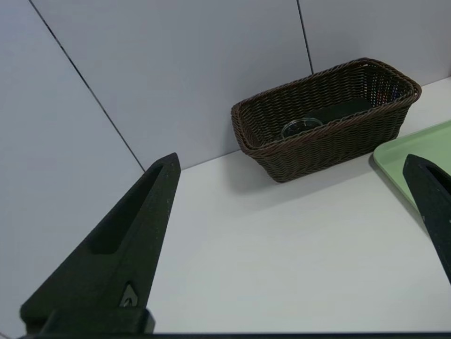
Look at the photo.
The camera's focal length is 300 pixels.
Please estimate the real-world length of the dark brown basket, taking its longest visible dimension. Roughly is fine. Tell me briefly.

Approximately 288mm.

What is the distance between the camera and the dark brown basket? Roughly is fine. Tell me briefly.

484mm or so.

